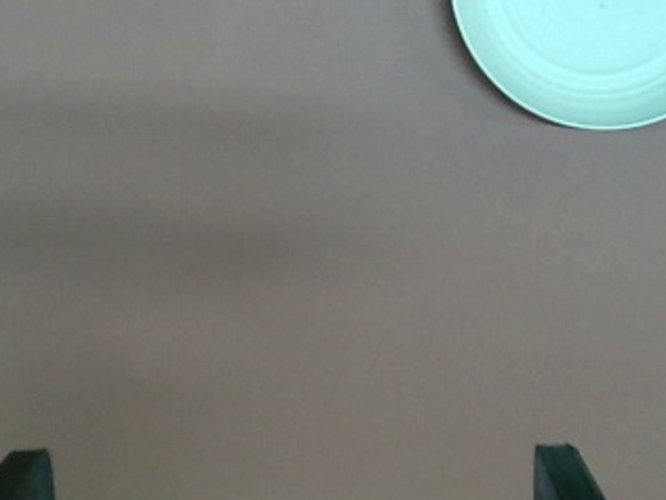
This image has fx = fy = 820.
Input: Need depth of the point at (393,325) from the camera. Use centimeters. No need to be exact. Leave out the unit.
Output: 64
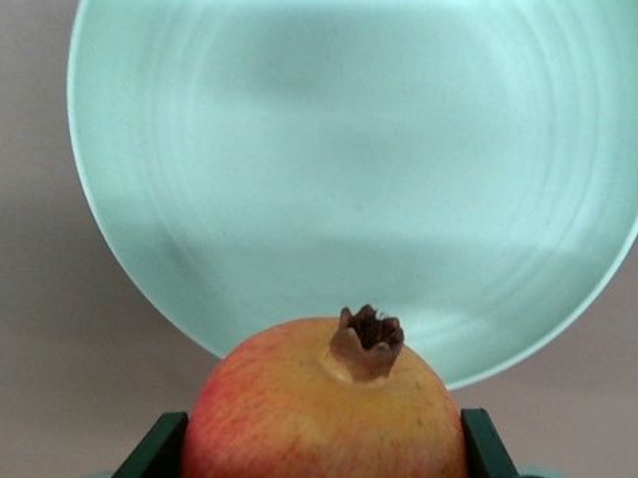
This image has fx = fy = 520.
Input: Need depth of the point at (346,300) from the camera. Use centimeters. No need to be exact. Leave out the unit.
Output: 25
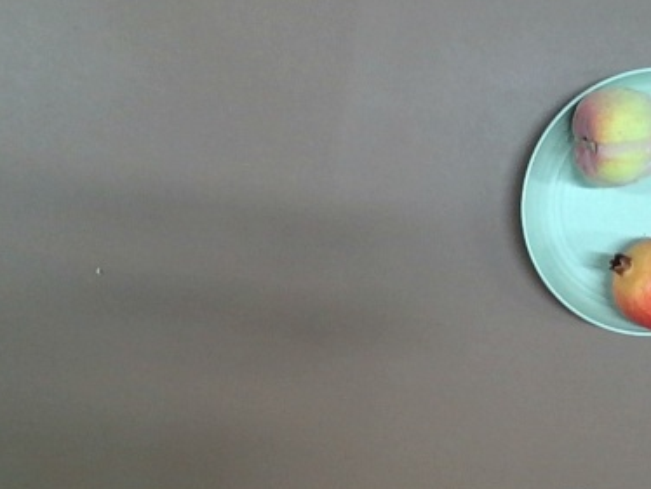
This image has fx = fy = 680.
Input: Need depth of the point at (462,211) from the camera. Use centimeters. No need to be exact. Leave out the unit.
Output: 58
